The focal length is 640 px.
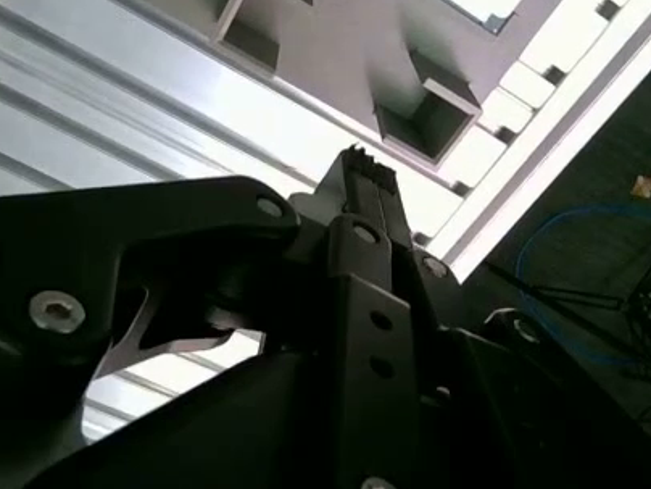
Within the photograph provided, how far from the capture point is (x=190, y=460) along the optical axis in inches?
2.66

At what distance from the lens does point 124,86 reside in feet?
1.091

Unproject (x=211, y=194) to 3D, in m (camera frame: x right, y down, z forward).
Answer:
(-0.020, -0.009, 0.112)

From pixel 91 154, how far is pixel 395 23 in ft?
0.592

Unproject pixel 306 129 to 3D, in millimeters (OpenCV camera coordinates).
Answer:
(-10, -63, 349)

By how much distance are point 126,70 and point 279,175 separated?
0.100 meters

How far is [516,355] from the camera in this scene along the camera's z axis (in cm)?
10.8

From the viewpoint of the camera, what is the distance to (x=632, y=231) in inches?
53.80

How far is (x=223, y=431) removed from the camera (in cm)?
7.3

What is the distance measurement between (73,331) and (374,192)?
92mm

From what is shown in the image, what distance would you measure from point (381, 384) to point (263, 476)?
2.0cm

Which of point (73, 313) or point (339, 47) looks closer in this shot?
point (73, 313)

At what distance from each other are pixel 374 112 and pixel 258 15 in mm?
78

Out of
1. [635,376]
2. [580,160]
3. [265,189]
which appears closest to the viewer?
[265,189]

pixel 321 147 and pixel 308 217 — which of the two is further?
pixel 321 147

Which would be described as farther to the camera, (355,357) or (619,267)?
(619,267)

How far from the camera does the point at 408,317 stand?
0.102 metres

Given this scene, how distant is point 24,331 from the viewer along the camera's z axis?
0.071 m

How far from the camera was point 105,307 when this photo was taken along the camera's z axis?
0.261ft

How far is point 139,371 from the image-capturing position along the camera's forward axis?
1.457 ft

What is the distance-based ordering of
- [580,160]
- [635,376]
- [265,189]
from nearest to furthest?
[265,189]
[580,160]
[635,376]

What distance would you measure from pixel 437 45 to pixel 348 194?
20.4cm

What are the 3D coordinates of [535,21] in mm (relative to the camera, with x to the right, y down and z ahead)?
(104, -110, 315)
